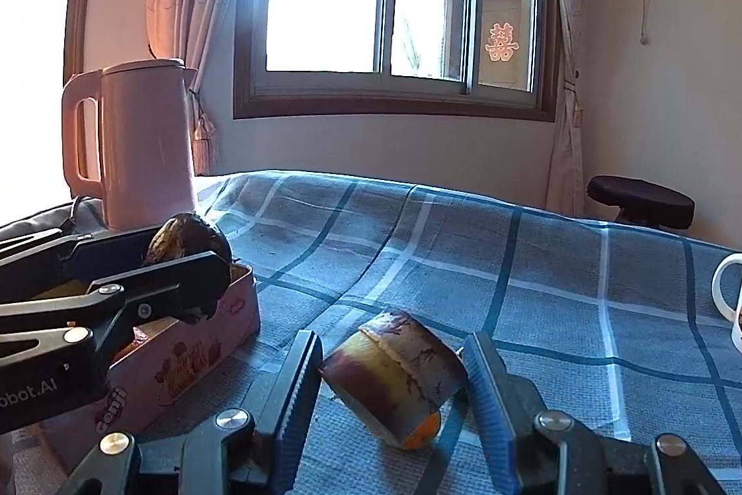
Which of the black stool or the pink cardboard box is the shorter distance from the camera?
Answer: The pink cardboard box is nearer the lens.
